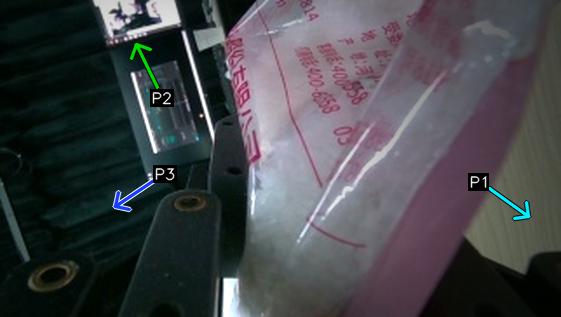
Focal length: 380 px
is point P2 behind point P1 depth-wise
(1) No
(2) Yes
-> 2
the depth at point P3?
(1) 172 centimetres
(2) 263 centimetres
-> 2
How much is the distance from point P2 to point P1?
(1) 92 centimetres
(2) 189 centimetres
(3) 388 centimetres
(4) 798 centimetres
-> 2
